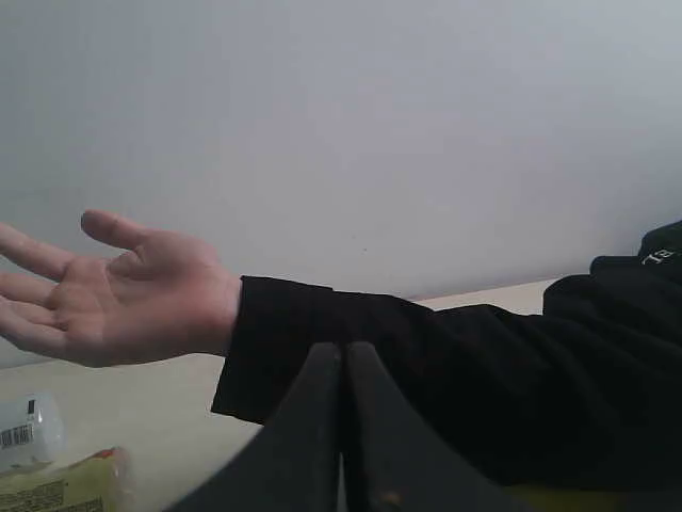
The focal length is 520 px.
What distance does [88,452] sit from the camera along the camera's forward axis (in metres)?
0.491

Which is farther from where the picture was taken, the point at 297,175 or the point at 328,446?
the point at 297,175

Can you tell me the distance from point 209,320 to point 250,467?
21.5cm

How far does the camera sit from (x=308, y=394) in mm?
91

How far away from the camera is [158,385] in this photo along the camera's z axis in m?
0.586

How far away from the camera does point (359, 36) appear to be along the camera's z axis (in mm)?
617

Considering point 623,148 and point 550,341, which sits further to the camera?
point 623,148

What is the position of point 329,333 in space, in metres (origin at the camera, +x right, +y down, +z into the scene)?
(-0.005, 0.053, 0.281)

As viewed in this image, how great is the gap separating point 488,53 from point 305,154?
0.833 ft

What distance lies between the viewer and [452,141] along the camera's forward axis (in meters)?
0.673

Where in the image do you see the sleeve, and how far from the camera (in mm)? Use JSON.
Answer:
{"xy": [426, 353], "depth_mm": 292}

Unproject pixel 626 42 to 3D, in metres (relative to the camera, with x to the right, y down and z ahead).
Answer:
(0.355, -0.239, 0.657)

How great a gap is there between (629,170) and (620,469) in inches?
20.85

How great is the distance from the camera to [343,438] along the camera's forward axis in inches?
4.12

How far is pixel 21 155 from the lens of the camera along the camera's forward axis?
615 mm

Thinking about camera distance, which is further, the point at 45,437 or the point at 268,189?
the point at 268,189

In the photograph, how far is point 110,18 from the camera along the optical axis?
1.901 ft

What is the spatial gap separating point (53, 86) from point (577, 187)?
661 millimetres
